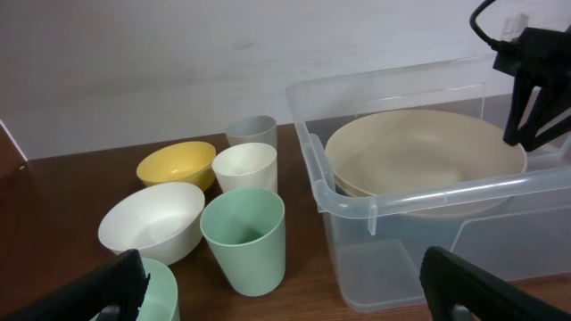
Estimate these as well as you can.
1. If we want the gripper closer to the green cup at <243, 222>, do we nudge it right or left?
left
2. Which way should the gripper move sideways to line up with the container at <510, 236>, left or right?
right
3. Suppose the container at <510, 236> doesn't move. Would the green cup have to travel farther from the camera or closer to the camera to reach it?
closer
